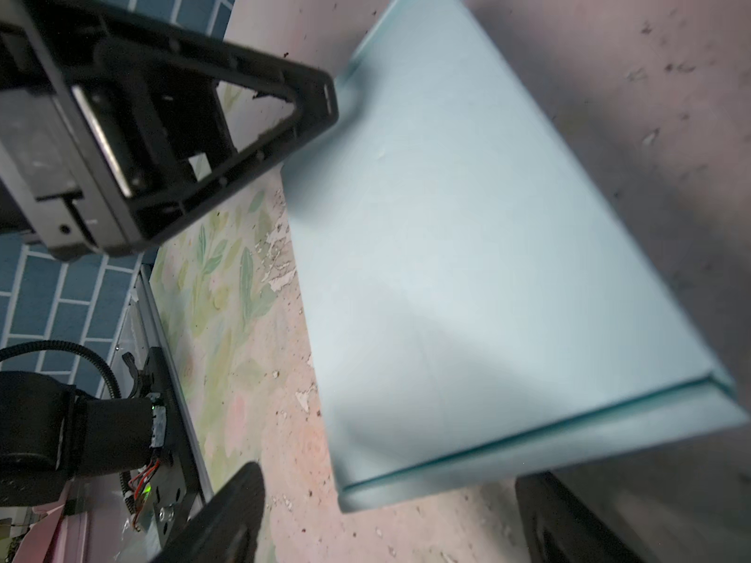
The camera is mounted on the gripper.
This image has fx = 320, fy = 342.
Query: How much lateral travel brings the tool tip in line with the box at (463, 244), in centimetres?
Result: 2.3 cm to the right, roughly.
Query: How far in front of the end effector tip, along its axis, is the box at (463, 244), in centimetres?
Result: Close to 2.3 cm.
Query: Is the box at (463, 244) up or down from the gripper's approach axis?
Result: You'd move up.
